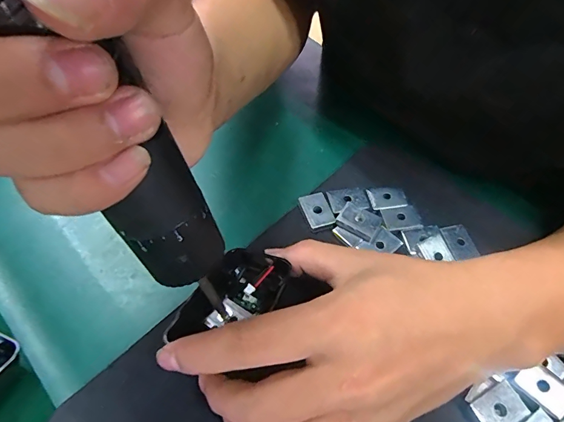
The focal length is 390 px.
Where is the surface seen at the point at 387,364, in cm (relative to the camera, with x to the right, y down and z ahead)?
(4.5, 6.5, 16.3)

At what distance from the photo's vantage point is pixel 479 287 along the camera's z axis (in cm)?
18.0

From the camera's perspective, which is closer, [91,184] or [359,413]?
[91,184]

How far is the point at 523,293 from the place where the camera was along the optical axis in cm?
17.7

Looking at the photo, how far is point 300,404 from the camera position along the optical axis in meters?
0.167

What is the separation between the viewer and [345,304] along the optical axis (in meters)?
0.170

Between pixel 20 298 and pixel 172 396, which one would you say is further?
pixel 20 298

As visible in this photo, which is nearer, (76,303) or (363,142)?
(76,303)

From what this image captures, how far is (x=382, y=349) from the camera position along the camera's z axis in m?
0.162

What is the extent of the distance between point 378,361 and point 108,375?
0.143m

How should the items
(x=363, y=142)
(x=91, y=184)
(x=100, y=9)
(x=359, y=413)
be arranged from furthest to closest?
(x=363, y=142) → (x=359, y=413) → (x=91, y=184) → (x=100, y=9)

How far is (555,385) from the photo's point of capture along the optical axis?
20.3cm

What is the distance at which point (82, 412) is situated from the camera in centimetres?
20.4

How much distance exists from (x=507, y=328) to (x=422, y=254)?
0.289ft

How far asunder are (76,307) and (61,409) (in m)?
0.058

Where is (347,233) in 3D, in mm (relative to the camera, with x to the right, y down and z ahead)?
(46, 16, 268)

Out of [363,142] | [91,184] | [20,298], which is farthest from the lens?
[363,142]

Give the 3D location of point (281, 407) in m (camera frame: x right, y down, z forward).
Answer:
(0.000, 0.084, 0.169)

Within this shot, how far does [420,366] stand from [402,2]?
20.2 centimetres

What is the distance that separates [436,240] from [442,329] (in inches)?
4.00

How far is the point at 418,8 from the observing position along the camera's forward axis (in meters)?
0.225

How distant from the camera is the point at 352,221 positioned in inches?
10.52

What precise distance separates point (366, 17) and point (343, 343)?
0.667 feet
